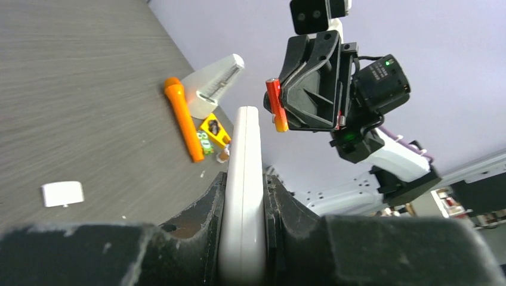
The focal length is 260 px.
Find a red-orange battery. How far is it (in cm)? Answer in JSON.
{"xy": [272, 84], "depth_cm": 19.4}
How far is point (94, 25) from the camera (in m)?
0.604
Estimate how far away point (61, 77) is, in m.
0.471
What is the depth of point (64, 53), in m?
0.503
